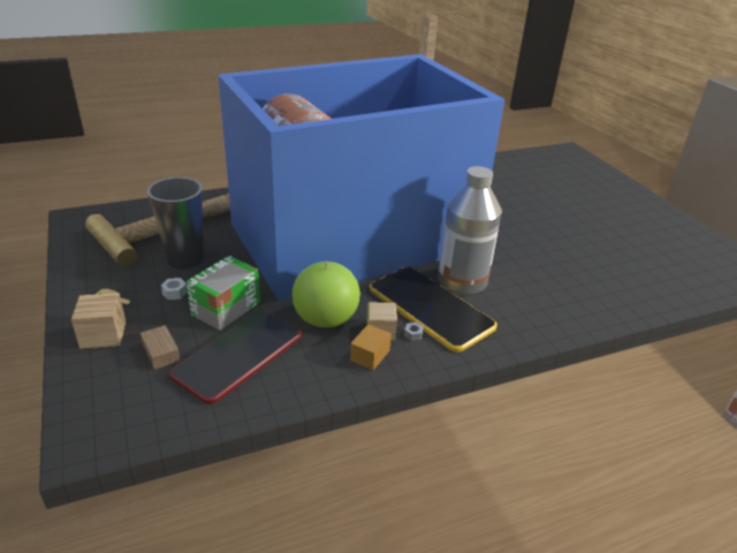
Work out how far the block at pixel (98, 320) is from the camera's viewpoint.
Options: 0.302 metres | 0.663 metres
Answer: 0.663 metres
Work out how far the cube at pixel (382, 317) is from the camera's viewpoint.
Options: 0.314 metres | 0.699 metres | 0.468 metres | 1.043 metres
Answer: 0.699 metres
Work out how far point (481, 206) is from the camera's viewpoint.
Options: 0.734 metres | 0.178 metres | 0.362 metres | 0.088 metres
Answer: 0.734 metres
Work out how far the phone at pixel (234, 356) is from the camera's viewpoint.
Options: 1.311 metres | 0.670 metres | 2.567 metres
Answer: 0.670 metres
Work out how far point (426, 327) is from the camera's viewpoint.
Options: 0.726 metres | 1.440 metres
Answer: 0.726 metres
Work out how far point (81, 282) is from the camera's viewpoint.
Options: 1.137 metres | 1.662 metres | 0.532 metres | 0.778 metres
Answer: 0.778 metres
